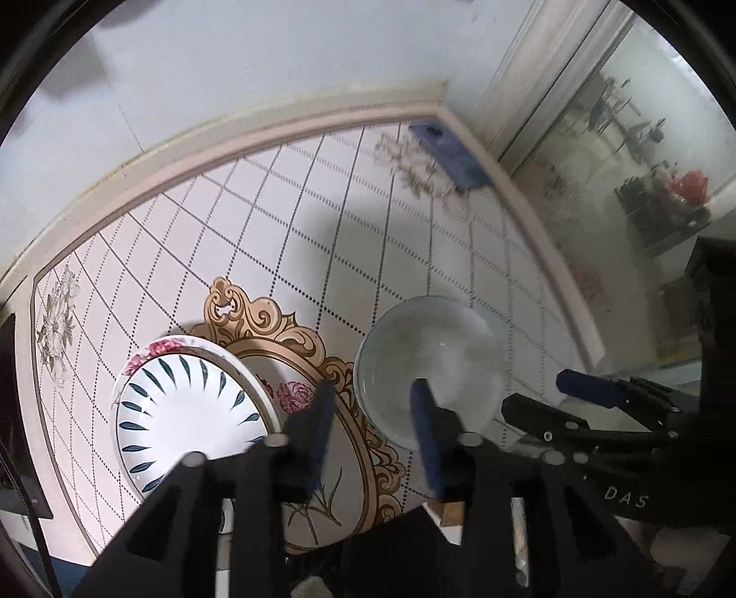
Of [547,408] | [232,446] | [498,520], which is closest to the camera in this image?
[498,520]

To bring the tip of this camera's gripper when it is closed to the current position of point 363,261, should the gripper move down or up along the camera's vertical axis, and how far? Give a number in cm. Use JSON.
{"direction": "up", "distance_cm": 9.3}

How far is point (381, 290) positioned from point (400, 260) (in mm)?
46

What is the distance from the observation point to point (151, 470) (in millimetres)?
192

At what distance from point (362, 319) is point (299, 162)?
0.798 ft

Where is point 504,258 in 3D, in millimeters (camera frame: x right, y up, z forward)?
(185, 75, 354)

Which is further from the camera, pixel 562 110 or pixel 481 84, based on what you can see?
pixel 481 84

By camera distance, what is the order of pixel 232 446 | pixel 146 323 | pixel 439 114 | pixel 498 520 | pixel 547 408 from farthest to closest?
pixel 439 114
pixel 146 323
pixel 232 446
pixel 547 408
pixel 498 520

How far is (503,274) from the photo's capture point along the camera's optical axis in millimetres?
346

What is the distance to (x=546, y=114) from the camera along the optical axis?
13.19 inches

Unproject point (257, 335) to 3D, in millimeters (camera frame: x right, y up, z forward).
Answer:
(-118, -23, 279)

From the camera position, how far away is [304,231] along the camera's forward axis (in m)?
0.320

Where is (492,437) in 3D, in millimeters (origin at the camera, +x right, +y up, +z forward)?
(141, -143, 282)

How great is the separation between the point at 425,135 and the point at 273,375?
422 mm

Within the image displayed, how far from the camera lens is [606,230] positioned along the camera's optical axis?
0.375 meters

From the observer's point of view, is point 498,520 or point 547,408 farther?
point 547,408

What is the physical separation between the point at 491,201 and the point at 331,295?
0.934 feet

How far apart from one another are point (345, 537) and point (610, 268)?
618 mm

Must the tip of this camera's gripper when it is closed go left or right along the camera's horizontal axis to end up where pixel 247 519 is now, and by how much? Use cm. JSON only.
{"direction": "left", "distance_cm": 2.8}

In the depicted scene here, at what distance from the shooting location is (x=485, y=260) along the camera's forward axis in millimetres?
348

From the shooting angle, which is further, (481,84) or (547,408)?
(481,84)

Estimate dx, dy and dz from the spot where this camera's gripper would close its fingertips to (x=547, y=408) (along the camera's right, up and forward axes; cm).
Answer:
(10.1, -2.0, 0.1)

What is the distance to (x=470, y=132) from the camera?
46.3 cm

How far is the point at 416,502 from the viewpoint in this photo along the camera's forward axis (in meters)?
0.251

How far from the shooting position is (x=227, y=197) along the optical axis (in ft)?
1.050

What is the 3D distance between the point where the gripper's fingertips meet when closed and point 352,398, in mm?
155

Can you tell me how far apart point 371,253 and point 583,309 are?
34.6 cm
